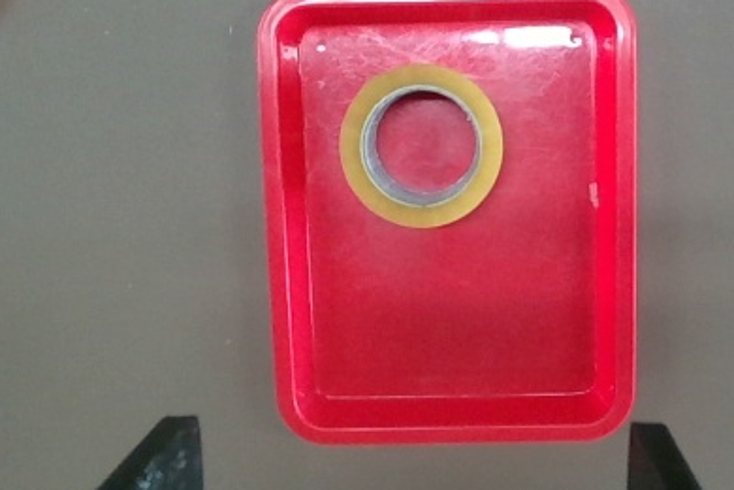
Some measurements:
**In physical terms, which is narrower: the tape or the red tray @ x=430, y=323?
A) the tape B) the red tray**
A) the tape

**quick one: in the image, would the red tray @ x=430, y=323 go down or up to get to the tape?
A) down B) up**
B) up

